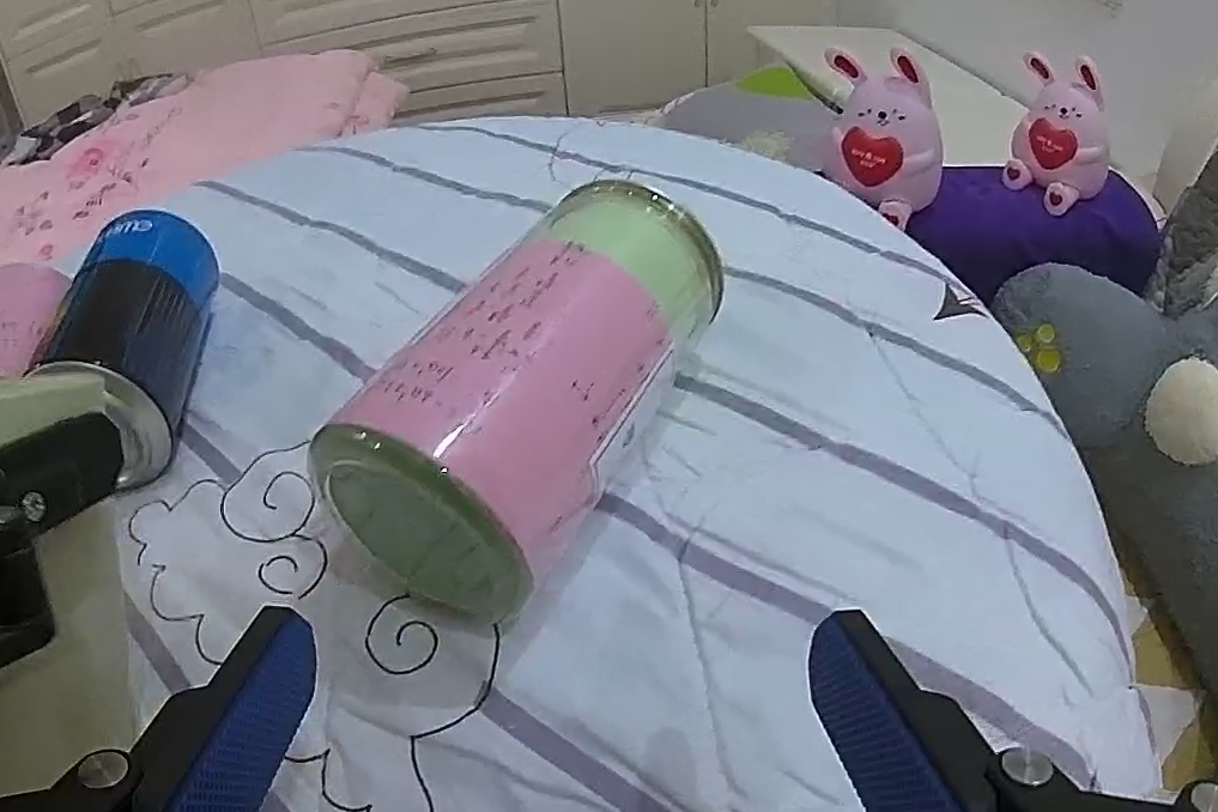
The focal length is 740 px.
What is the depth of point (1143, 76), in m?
0.776
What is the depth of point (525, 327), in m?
0.185
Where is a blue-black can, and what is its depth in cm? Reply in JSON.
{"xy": [135, 315], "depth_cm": 23.9}
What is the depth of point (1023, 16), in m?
1.025
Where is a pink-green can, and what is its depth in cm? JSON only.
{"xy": [482, 444], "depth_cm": 16.3}
